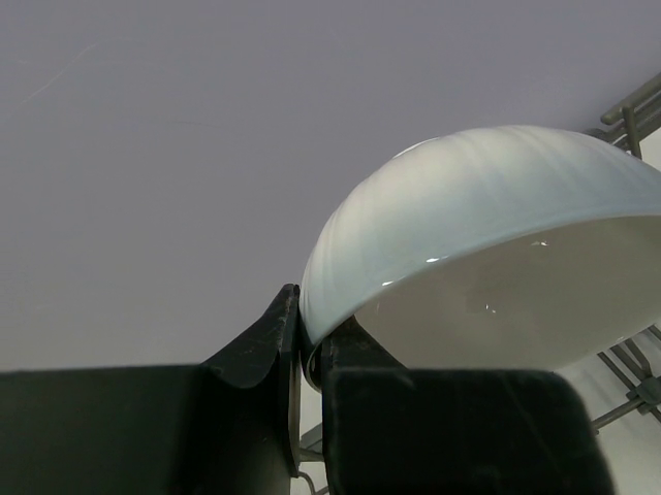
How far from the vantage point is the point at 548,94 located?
312 mm

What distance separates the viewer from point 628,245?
13.1cm

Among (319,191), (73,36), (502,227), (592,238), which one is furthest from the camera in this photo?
(319,191)

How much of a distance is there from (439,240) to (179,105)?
0.240m

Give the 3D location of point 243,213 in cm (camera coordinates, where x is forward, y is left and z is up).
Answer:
(32.7, 7.3, 3.2)

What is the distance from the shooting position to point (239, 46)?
0.818ft

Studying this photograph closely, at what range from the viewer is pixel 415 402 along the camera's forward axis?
0.032 metres

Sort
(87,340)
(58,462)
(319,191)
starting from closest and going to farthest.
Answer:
(58,462)
(319,191)
(87,340)

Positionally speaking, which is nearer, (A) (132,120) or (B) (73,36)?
(B) (73,36)

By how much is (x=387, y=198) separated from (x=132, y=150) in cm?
24.2

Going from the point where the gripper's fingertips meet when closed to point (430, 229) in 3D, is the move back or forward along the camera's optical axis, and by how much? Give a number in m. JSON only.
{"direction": "back", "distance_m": 0.065}

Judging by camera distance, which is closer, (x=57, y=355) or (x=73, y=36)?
(x=73, y=36)

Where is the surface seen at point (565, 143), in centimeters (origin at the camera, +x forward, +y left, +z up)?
(9.4, -5.5, 2.6)

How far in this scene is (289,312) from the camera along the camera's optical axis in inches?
4.51

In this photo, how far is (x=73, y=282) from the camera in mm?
337

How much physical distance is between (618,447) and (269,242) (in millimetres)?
272

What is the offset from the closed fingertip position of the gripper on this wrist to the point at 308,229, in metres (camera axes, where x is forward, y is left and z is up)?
(0.201, 0.016, 0.037)

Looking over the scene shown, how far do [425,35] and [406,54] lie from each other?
0.016 meters

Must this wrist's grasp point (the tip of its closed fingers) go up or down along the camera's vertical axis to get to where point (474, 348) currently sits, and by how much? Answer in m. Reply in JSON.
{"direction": "down", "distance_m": 0.022}

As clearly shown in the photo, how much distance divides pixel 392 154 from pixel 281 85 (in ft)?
0.334

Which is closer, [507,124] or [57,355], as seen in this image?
[507,124]

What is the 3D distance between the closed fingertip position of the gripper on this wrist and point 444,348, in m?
0.057

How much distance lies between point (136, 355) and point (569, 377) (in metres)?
0.383

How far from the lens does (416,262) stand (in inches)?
3.25

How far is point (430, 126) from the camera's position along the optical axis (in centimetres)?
30.9

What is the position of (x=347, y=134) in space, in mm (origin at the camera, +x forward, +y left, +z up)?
(301, -11, 89)

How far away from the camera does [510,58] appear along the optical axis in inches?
11.30
